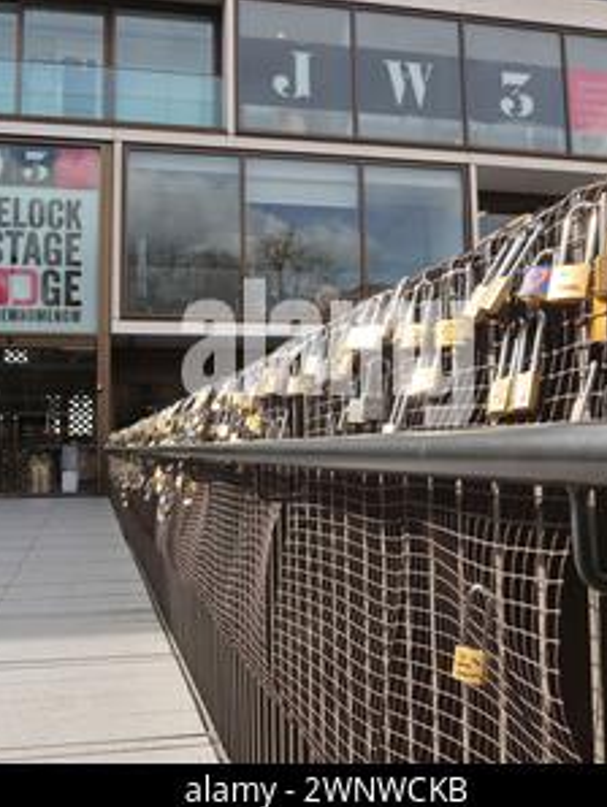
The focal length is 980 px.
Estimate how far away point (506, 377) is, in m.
1.623
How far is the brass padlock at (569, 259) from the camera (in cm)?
135.1
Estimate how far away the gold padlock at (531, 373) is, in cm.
150.7
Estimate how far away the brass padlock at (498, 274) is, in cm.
170.2
